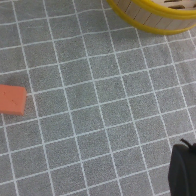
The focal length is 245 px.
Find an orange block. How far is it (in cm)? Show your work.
Position in the image: (10, 99)
Endpoints: (8, 114), (12, 86)
Size in pixels = √((12 − 8)² + (114 − 86)²) = 28 px
Physical size ≈ 4.1 cm
Distance from the camera = focal length × physical size / size in pixels = 245 × 4.1 / 28 = 35.9 cm
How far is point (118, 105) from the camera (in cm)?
41.1
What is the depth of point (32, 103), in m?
0.39
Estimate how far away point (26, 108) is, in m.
0.38
